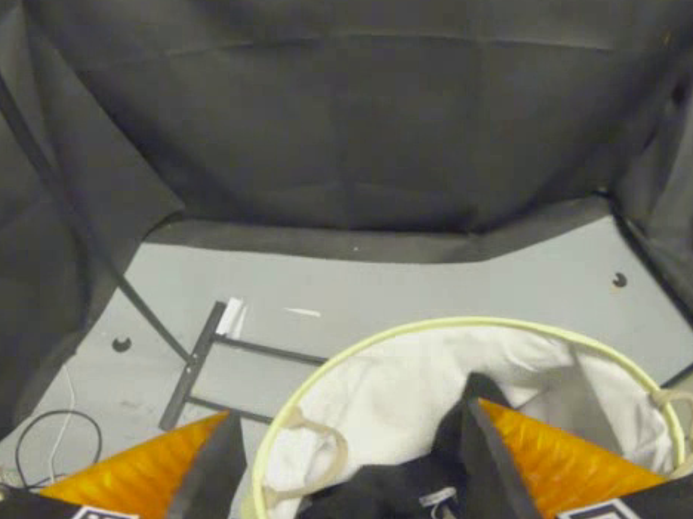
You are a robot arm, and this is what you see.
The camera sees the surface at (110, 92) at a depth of 86 cm.
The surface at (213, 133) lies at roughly 96 cm from the camera.
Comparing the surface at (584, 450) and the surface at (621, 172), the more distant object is the surface at (621, 172).
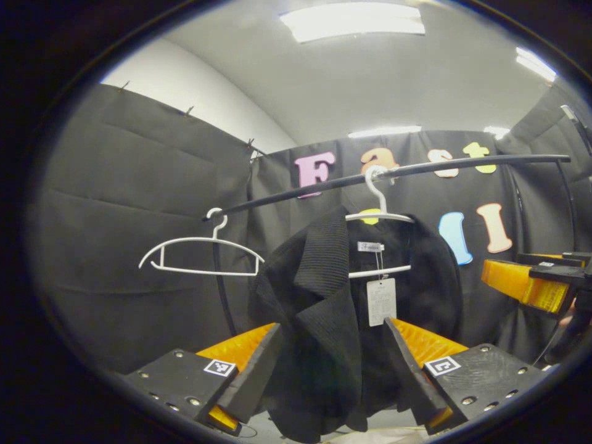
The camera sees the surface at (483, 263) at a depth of 66 cm.
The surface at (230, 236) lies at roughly 121 cm from the camera.
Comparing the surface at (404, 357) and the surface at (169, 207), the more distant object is the surface at (169, 207).
